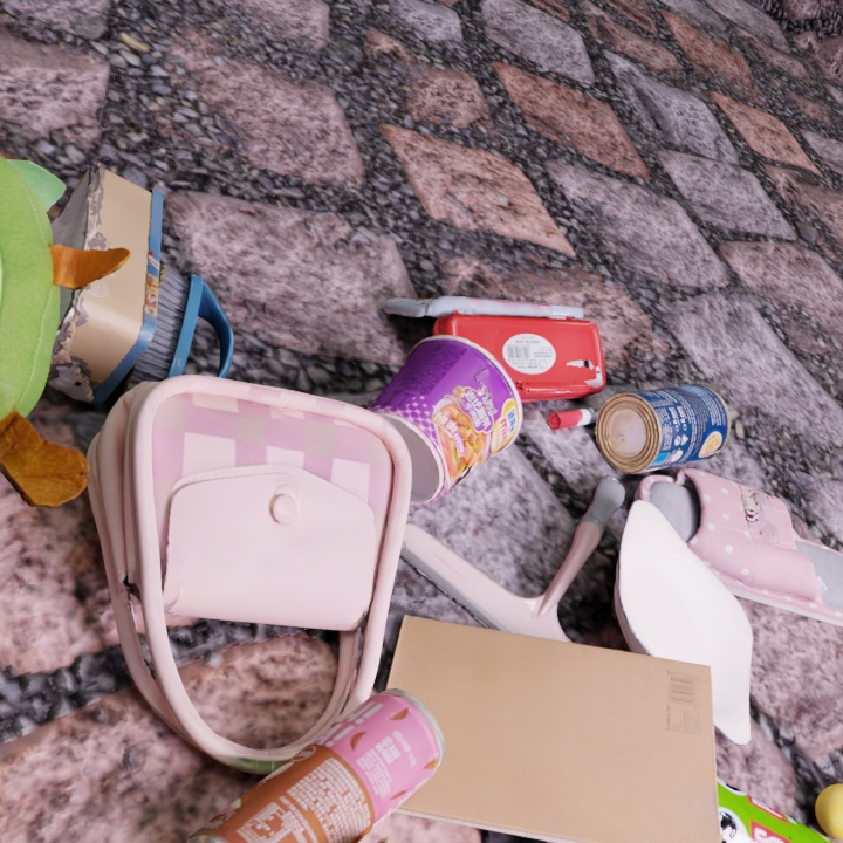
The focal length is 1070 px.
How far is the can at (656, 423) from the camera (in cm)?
100.1
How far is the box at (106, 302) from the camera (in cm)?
75.5
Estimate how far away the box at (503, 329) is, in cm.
99.7
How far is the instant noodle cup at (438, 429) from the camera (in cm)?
81.7
